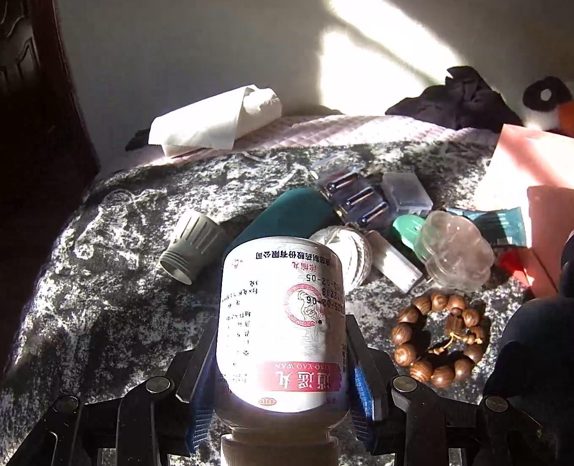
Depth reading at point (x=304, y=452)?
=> about 71 millimetres
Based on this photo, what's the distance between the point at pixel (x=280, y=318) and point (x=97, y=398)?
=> about 273 millimetres
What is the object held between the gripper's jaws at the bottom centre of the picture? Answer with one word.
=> Bottle
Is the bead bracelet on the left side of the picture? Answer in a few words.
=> No, it's on the right.
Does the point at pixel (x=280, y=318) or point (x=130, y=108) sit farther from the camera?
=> point (x=130, y=108)
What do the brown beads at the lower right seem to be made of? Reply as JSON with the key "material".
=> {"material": "wood"}
